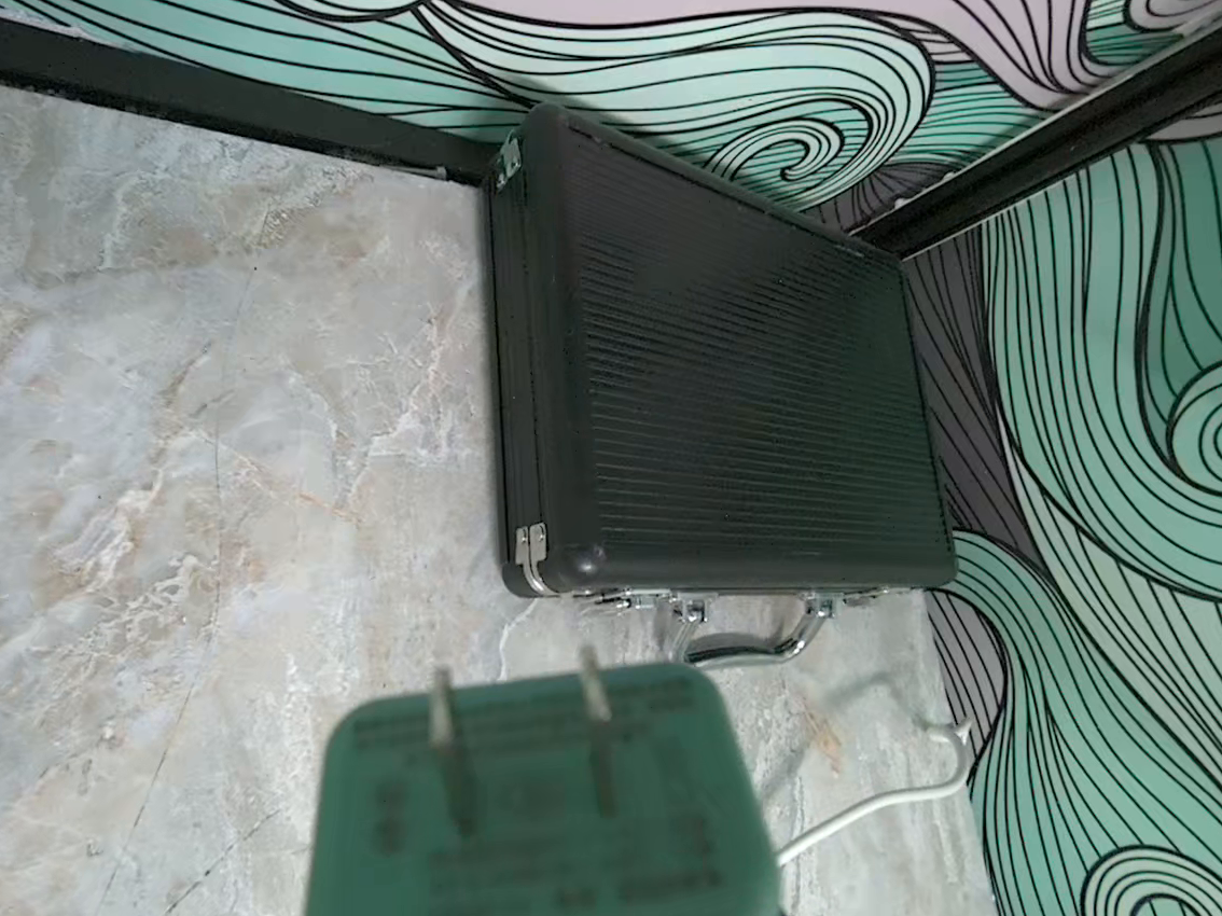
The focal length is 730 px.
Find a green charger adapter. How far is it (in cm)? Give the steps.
Location: (546, 879)
Endpoints: (306, 912), (772, 855)
Apparent size = √((772 - 306)² + (912 - 855)²) = 469 px
Real size ≈ 4.1 cm
Depth = focal length × real size / apparent size = 730 × 4.1 / 469 = 6.4 cm
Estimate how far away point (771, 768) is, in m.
0.40
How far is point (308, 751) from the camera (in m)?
0.27
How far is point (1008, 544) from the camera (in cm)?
54.6
